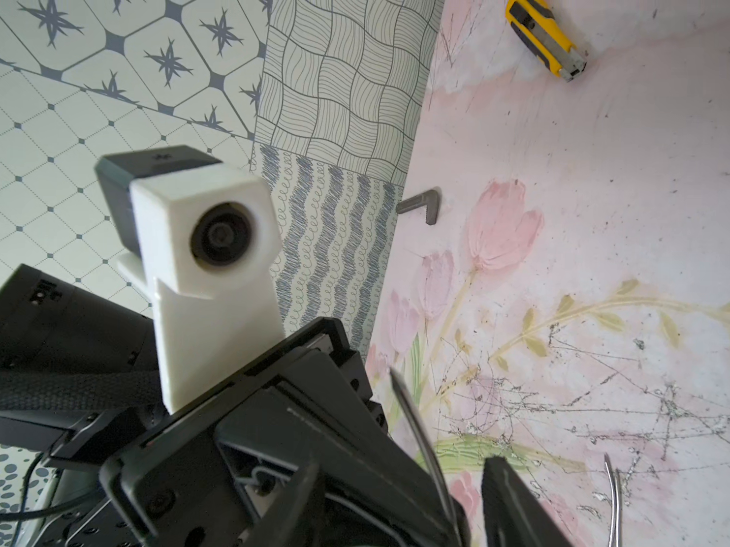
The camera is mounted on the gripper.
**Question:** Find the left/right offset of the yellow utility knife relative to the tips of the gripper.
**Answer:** 153 millimetres right.

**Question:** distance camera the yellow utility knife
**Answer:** 355 millimetres.

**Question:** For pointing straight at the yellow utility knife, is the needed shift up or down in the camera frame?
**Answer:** Up.

